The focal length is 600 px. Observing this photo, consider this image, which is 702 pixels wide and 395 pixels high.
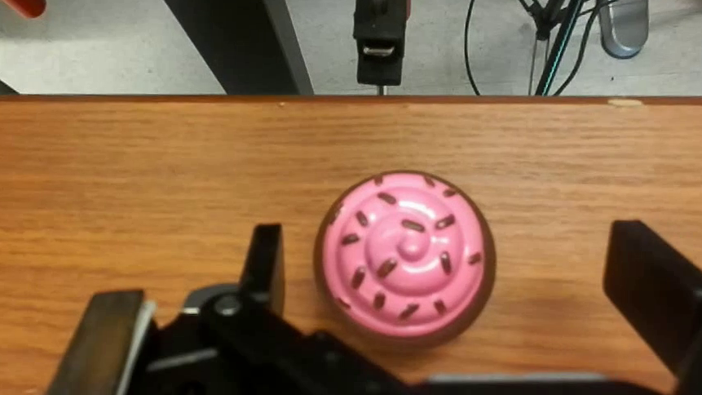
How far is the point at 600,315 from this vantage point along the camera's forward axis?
0.188 metres

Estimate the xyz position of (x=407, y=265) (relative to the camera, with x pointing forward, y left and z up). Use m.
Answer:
(0.165, -0.015, -0.019)

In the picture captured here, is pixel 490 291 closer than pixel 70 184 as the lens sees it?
Yes

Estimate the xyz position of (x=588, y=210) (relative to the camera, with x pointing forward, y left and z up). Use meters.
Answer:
(0.199, -0.078, -0.004)

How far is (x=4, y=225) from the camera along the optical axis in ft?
0.692

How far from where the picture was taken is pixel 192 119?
216 millimetres

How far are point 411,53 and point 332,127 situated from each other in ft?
2.614

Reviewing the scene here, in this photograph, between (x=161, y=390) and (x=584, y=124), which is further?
(x=584, y=124)

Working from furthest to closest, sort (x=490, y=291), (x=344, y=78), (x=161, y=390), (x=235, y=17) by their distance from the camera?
1. (x=344, y=78)
2. (x=235, y=17)
3. (x=490, y=291)
4. (x=161, y=390)

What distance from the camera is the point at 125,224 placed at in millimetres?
208

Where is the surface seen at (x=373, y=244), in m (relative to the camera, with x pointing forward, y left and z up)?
(0.166, -0.006, -0.013)

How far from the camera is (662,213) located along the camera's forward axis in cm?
19.7

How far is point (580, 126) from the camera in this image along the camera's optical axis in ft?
0.677

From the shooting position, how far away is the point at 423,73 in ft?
3.162

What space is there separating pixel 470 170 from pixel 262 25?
33.5 centimetres

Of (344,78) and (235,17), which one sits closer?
(235,17)

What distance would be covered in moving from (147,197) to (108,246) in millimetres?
21

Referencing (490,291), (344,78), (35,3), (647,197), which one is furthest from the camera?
(344,78)

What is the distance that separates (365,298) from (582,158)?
0.307 ft

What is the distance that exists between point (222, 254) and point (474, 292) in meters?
0.086

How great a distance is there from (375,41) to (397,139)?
0.090 meters

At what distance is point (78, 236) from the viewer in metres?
0.208

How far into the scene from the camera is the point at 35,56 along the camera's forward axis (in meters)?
1.014
